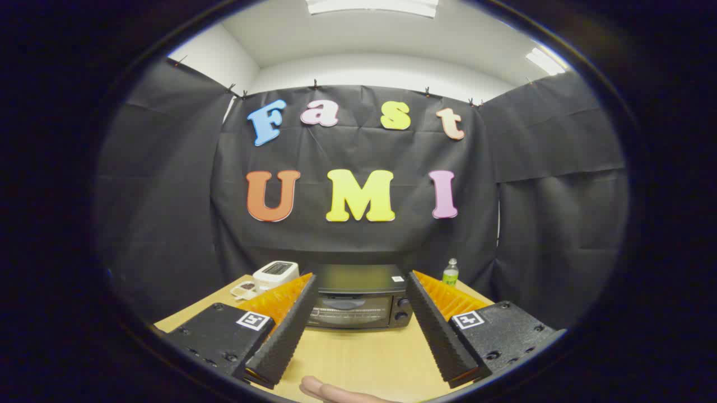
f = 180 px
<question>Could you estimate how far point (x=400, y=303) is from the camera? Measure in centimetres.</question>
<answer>39.6 cm</answer>
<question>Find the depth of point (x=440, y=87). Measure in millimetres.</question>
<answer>1109 mm</answer>
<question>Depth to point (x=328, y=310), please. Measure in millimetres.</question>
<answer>407 mm</answer>
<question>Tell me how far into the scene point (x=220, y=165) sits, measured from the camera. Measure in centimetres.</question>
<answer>84.8 cm</answer>
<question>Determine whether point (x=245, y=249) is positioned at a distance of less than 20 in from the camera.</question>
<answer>nope</answer>
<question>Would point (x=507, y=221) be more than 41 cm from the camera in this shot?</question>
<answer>yep</answer>
